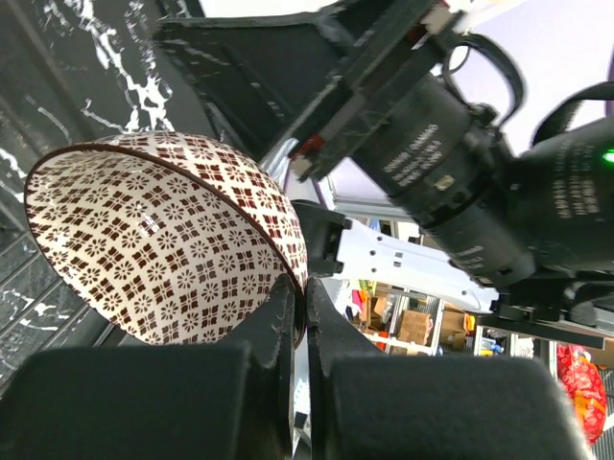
How far apart, point to point, are pixel [70, 207] and pixel [593, 176]? (in m) Leave out the unit.
Answer: 0.194
Kindly provide the distance between pixel [467, 136] and pixel [368, 187]. (in m) Leave out the unit.
Answer: 0.584
Does pixel [70, 207] appear deeper in the image than pixel [398, 193]?
Answer: Nope
Which is farther out, pixel [163, 151] or pixel [467, 136]?
Answer: pixel [467, 136]
